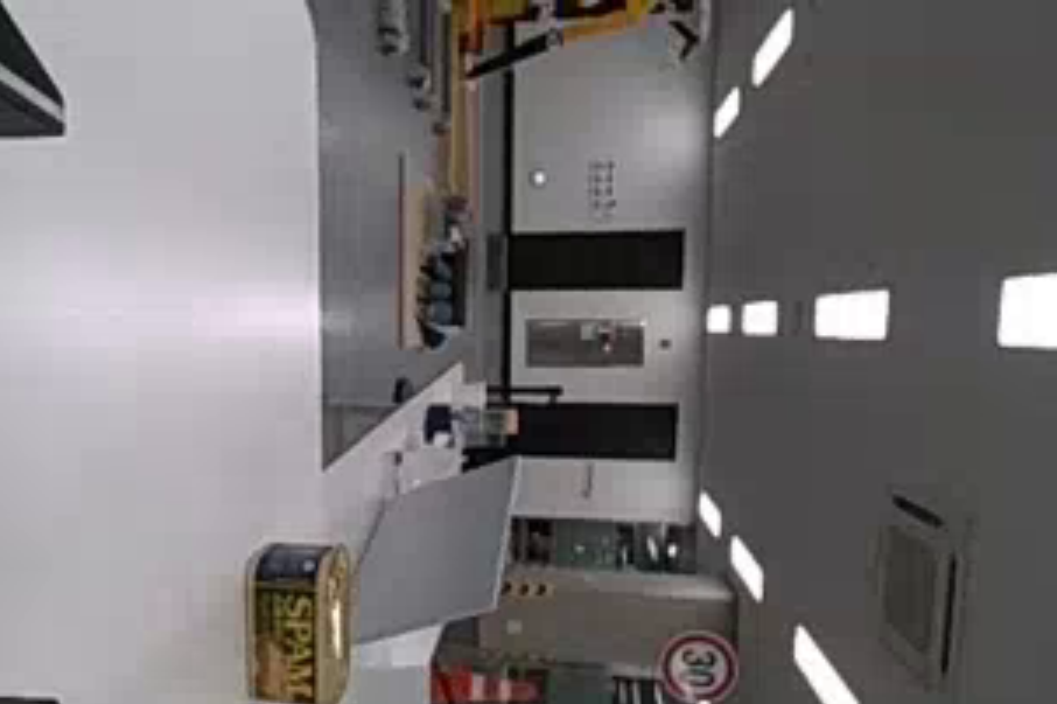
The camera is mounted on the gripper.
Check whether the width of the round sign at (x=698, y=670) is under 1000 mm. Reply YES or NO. YES
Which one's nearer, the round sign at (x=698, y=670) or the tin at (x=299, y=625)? The tin
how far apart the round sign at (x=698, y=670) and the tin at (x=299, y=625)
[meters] 4.764 m
